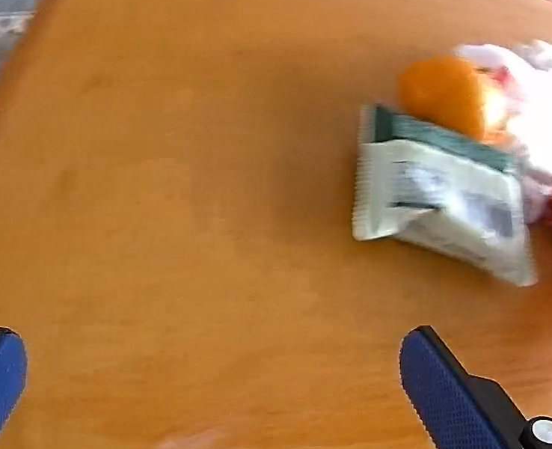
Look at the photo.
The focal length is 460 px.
How far does the spot at pixel x=494, y=206 lie from the point of view of this shot? Use a full sentence.
=> By my estimate, the spot at pixel x=494, y=206 is 0.229 metres from the camera.
Quick one: depth of the spot at pixel x=402, y=396? Use a full sentence.
=> The distance between the lens and the spot at pixel x=402, y=396 is 0.199 metres.
Is the spot at pixel x=514, y=384 more than 0.09 metres from where the picture was taken? Answer yes or no.
=> Yes
